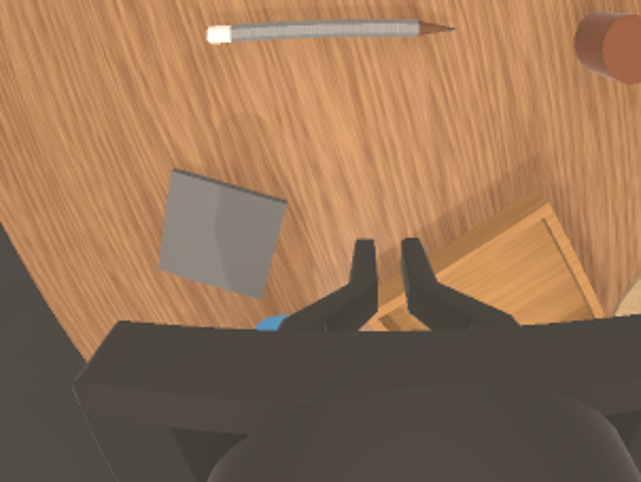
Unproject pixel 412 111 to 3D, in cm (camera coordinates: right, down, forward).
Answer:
(4.4, -6.2, 21.8)

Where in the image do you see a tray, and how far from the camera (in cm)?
(508, 272), 25.5 cm

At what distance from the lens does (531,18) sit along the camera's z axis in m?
0.191

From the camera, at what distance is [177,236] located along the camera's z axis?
9.96 inches

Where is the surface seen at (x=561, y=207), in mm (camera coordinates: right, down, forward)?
(133, -17, 237)

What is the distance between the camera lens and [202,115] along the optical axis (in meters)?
0.225

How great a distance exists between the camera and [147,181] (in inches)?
9.60

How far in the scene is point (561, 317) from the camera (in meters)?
0.270

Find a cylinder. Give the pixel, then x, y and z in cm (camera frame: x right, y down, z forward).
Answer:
(618, 45), at (13.0, -8.3, 16.5)

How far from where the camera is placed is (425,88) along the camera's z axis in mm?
212

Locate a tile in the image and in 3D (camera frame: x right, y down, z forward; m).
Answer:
[219,232], at (-0.054, -0.004, 0.250)

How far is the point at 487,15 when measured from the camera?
0.193 metres

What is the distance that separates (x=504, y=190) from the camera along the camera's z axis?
23.4 cm

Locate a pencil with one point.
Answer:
(321, 30)
